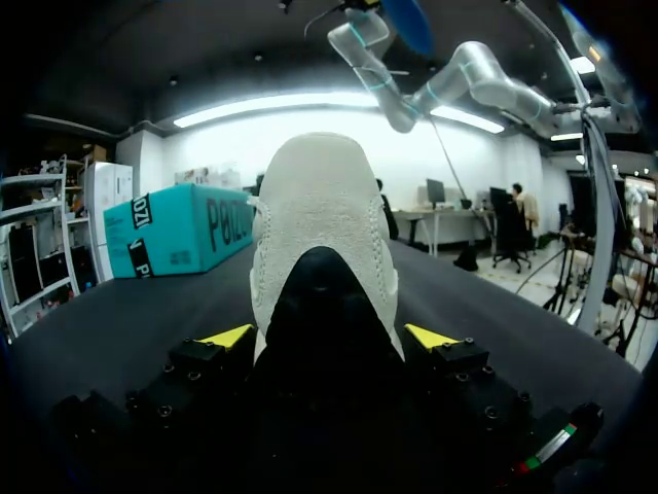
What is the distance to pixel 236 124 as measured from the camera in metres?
2.88

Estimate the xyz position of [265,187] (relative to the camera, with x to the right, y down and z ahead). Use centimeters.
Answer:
(-2.5, -2.6, 8.1)

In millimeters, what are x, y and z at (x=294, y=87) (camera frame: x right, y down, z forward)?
(-510, -2381, 2459)

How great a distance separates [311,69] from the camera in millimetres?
2407

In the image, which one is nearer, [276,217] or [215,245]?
[276,217]

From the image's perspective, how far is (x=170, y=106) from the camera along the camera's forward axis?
84.14 inches

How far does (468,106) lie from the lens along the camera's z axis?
2553 mm

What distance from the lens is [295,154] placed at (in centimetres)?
7.9

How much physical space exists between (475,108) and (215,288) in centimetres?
442.9

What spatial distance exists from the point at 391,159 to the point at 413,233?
68.50 inches

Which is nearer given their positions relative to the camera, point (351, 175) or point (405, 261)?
point (351, 175)

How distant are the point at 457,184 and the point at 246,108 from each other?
383.0cm

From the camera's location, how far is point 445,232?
138.90 inches

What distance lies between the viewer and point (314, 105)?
295.3 centimetres

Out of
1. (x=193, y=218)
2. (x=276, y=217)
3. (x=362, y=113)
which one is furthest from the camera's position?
(x=362, y=113)

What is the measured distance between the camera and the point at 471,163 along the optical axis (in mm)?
3360

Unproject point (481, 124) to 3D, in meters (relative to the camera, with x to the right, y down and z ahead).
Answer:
(2.956, -2.501, 2.898)

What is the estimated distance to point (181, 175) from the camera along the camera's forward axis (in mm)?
2898

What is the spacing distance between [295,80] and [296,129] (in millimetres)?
815

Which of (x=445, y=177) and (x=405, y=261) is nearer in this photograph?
(x=405, y=261)

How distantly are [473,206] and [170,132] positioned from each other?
19.467 feet

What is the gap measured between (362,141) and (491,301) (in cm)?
350.2

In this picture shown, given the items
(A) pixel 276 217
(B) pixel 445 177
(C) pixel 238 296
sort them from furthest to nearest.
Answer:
(B) pixel 445 177 > (C) pixel 238 296 > (A) pixel 276 217
